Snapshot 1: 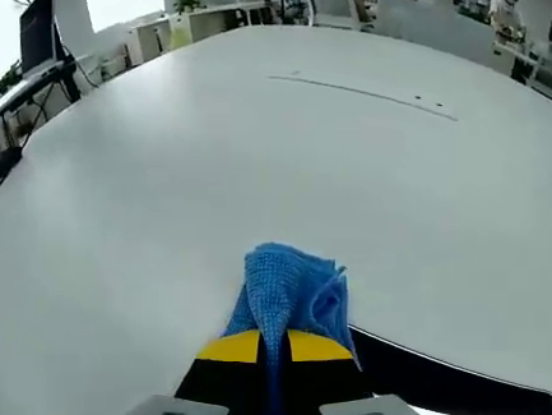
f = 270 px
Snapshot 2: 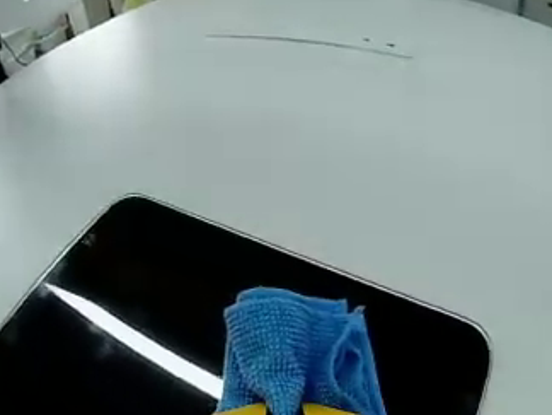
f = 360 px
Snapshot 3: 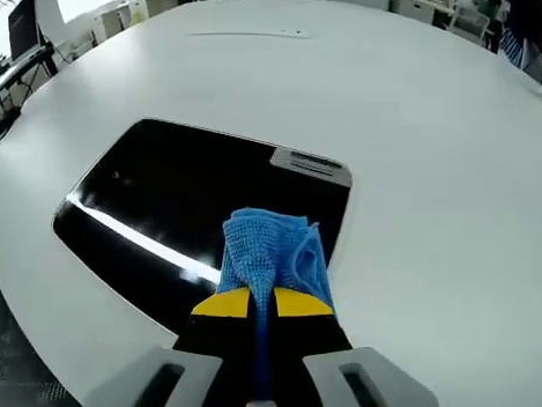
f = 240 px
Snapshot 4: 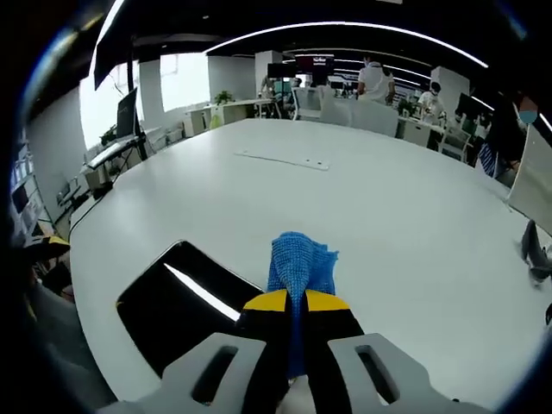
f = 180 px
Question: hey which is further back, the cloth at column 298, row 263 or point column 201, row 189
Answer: Point column 201, row 189

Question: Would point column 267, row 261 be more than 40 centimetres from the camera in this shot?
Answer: No

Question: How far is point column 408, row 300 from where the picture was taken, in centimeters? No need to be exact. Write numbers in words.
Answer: Sixteen centimetres

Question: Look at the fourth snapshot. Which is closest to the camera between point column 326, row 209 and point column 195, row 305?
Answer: Point column 195, row 305

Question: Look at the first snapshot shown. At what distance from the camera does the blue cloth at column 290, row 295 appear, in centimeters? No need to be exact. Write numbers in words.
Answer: Eleven centimetres

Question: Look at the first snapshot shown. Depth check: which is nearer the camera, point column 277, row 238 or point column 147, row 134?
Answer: Point column 277, row 238

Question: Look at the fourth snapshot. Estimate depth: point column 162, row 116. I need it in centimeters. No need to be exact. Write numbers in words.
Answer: Three hundred forty-two centimetres

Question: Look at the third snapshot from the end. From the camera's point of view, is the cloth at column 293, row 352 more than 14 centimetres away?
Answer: No

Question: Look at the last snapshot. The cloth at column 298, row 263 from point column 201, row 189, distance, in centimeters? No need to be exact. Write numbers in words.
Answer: Thirty-three centimetres

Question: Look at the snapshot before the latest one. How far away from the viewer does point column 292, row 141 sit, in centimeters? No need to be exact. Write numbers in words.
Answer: Twenty-one centimetres

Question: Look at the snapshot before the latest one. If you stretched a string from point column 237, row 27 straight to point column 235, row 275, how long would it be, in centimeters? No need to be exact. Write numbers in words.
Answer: Fifty-five centimetres

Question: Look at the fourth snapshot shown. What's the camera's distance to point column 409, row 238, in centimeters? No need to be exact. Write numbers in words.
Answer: Twenty-three centimetres

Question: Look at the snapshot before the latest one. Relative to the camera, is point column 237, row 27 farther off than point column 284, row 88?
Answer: Yes

